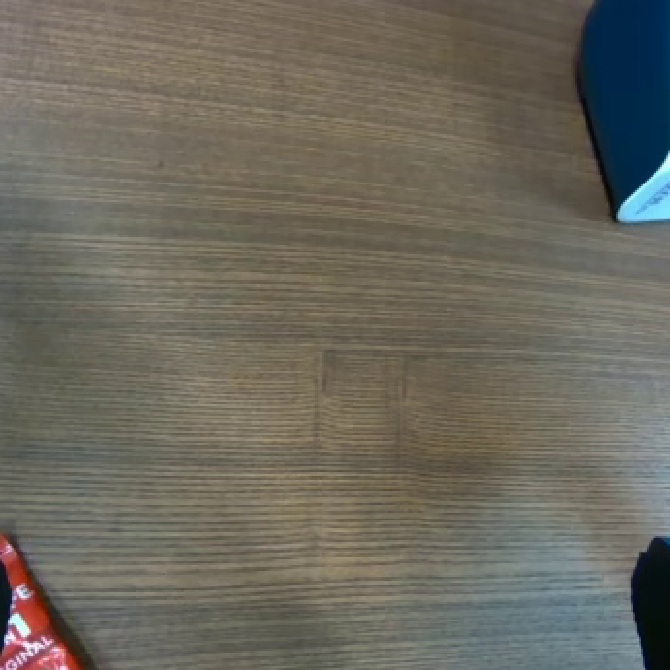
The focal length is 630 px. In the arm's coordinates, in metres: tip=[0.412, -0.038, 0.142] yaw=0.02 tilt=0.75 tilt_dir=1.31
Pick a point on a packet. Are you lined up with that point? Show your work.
Packet: pixel (35, 669)
Where the gripper would land if lowered vertically: (217, 539)
Error right in the image ≈ -0.058 m
Error up in the image ≈ -0.042 m
Image right, in the arm's axes = (cos(yaw), sin(yaw)) = (cos(0.02), sin(0.02)) = (1.000, 0.020)
Image up, in the arm's axes = (-sin(yaw), cos(yaw)) = (-0.020, 1.000)
Move = error right × image right + error up × image up = -0.058 × (1.000, 0.020) + (-0.042) × (-0.020, 1.000) = (-0.057, -0.043) m
Target = tip + move = (0.412, -0.038) + (-0.057, -0.043) = (0.355, -0.081) m
Distance to move = √((-0.057)² + (-0.043)²) = 0.071 m
Lined up (within 0.02 m)? 0.071 ≥ 0.02, so no
